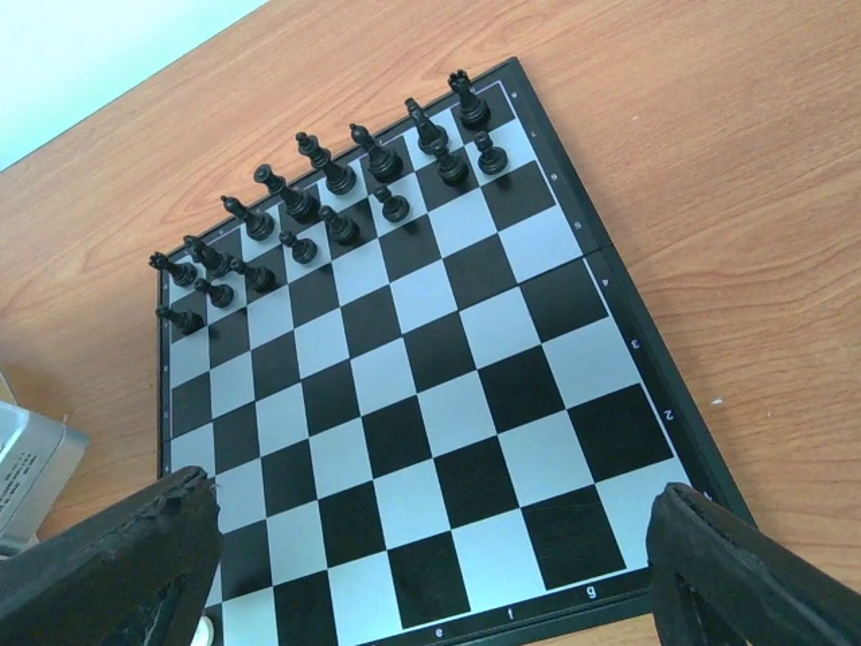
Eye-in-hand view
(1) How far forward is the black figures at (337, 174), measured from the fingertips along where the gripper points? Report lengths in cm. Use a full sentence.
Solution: To be level with the black figures at (337, 174), the gripper must still advance 24.5 cm.
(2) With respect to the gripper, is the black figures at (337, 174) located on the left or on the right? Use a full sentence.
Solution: To grasp the black figures at (337, 174), the jaws have to slide left.
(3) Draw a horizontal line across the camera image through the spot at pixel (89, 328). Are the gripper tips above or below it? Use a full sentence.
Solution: The gripper tips appear below the spot at pixel (89, 328) in the camera image.
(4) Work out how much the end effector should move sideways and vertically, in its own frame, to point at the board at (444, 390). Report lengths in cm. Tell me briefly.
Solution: It's 0.3 cm right and 7.0 cm down.
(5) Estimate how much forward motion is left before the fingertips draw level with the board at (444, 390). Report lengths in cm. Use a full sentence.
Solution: The approach depth from the fingertips to the board at (444, 390) is about 13.4 cm.
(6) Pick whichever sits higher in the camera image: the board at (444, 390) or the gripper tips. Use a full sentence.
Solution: In the camera image, the board at (444, 390) appears higher than the gripper tips.
